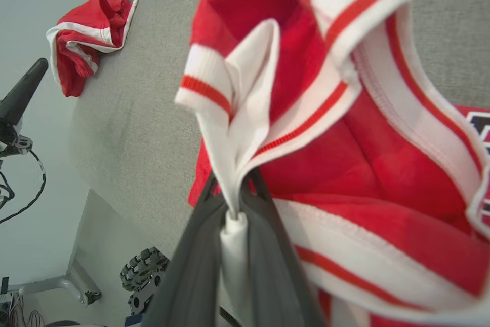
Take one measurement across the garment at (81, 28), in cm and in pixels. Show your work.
True span: about 9.1 cm
Endpoints: (65, 14), (107, 52)
Span in the image = sqrt((107 - 65)^2 + (52 - 14)^2) = 57 px
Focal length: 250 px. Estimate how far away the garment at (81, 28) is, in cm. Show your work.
Distance = focal length * true span / span in the image = 250 * 9.1 / 57 = 39.9 cm
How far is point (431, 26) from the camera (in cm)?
15.3
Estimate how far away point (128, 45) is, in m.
0.420
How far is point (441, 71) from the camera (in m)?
0.147
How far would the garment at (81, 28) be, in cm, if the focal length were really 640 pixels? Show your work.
Distance = focal length * true span / span in the image = 640 * 9.1 / 57 = 102.2 cm
